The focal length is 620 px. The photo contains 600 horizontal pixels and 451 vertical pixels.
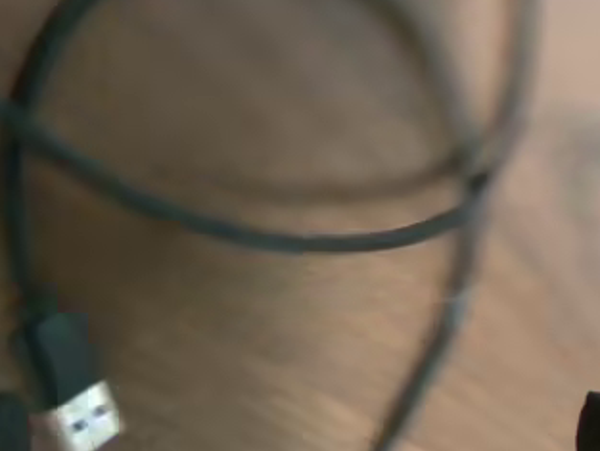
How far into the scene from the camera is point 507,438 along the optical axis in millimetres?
219

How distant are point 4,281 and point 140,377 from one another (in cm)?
3.8

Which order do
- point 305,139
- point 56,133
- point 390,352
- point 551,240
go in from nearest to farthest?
point 56,133 < point 305,139 < point 390,352 < point 551,240

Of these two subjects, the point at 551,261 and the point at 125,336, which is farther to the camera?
the point at 551,261

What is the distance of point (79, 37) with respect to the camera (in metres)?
0.13

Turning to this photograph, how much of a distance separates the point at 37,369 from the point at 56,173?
42 mm

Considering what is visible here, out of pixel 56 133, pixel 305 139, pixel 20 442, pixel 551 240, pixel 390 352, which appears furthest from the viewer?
pixel 551 240

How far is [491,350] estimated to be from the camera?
20.9 cm

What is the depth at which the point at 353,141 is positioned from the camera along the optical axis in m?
0.17

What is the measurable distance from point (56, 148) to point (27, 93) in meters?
0.01

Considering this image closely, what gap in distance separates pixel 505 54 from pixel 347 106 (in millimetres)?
63

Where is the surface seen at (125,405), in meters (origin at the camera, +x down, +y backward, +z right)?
(0.042, -0.148, -0.041)

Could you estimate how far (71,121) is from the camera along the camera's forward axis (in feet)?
0.44

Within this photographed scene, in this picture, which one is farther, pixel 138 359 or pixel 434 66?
pixel 434 66

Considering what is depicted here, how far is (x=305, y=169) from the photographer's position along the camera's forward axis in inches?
6.46

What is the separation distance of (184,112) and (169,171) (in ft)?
0.05

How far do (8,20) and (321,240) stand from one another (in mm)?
91

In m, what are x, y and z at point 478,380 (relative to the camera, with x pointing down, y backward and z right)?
(0.051, -0.208, 0.059)

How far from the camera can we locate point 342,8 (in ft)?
0.54

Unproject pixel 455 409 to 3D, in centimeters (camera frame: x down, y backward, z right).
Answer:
(6.0, -20.4, 5.0)

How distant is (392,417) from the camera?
190 millimetres

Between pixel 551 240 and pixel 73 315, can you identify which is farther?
pixel 551 240

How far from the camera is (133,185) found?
142 mm
